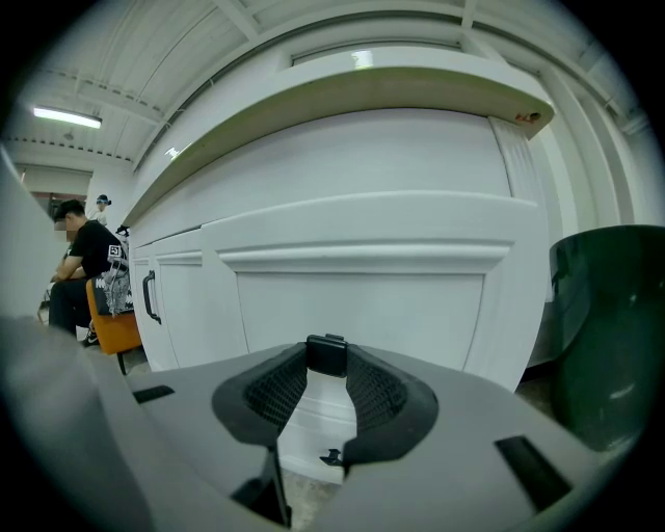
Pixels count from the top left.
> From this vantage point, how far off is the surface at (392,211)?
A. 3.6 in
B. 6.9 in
A.
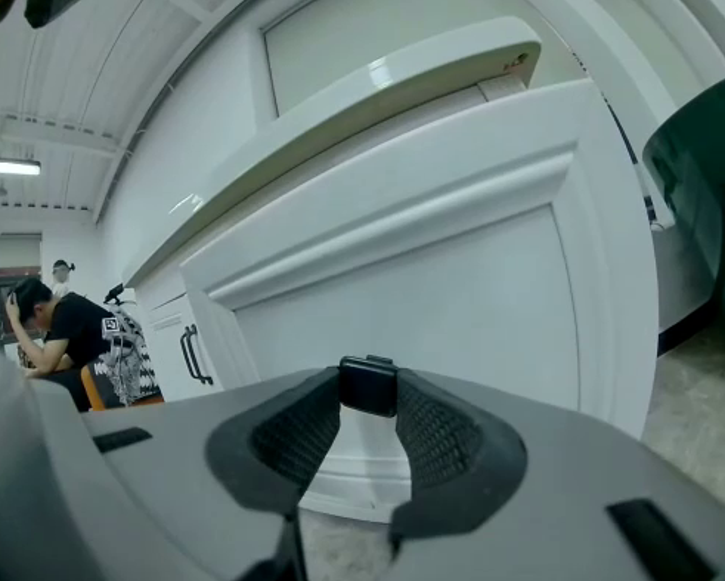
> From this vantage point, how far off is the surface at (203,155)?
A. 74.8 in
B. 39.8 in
B.
